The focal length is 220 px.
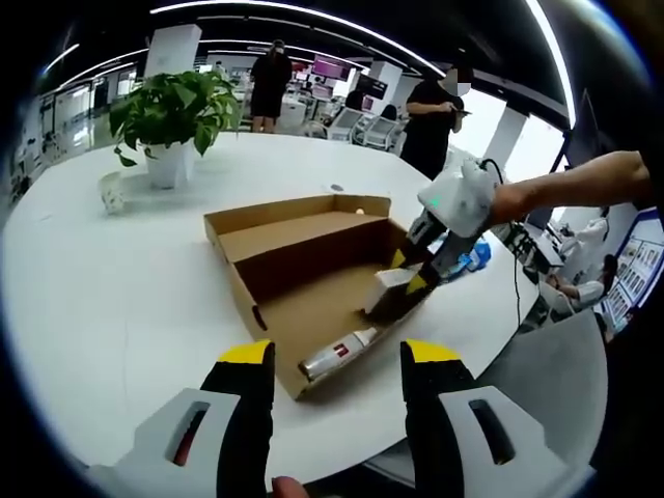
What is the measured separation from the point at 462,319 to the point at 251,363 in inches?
16.76

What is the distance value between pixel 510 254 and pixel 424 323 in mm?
705

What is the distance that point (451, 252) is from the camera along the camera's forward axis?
25.2 cm

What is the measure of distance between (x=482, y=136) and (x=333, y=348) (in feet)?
18.774

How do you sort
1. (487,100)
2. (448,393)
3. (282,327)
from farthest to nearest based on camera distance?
(487,100)
(282,327)
(448,393)

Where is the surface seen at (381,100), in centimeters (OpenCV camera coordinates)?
(78.5, -281.6, 346.2)

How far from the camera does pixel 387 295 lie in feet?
0.948

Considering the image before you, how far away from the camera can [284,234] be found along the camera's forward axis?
31.8 centimetres

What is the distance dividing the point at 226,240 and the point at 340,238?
17.9 cm

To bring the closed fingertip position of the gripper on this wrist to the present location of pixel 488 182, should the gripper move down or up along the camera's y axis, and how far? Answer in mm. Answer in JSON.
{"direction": "up", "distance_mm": 114}

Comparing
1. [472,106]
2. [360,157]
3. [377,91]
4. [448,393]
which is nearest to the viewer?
[448,393]

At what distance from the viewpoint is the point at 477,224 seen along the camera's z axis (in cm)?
20.0

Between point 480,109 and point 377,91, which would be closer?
point 377,91

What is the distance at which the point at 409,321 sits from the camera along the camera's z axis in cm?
34.7

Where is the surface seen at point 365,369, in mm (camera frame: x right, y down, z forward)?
(34, 165, 262)

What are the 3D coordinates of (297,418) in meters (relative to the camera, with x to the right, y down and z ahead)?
(-0.049, 0.194, 0.190)

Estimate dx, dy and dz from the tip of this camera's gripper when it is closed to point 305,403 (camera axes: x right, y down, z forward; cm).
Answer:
(-3.8, 13.2, 8.4)

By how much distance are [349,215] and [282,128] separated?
2958 millimetres

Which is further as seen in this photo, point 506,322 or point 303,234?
point 506,322

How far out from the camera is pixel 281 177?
60.8cm

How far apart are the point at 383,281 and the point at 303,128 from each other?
124.06 inches

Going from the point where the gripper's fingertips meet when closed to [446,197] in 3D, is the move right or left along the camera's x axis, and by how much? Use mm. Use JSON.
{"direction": "right", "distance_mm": 110}

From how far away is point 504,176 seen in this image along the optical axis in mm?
3690

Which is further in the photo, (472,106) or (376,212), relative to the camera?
(472,106)

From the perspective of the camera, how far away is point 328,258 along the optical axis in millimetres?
356

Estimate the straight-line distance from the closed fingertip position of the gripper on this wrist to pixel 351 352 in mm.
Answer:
145

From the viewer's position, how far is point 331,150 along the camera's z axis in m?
0.957
